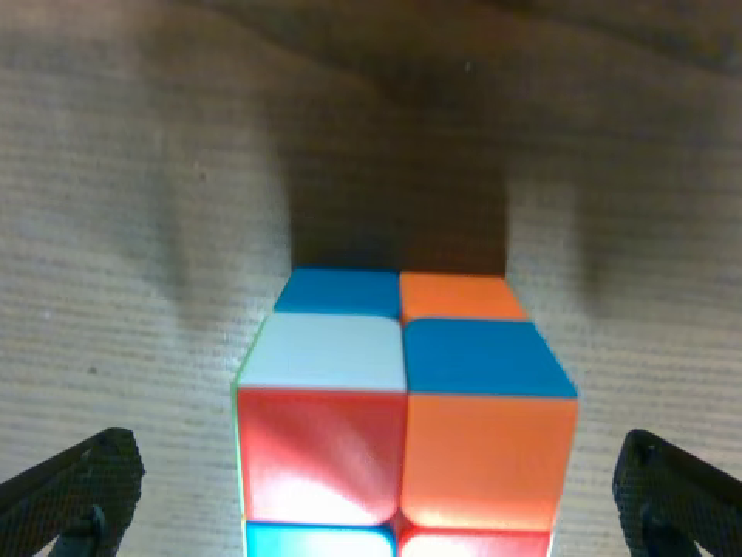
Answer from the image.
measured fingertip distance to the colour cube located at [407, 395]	1.2 in
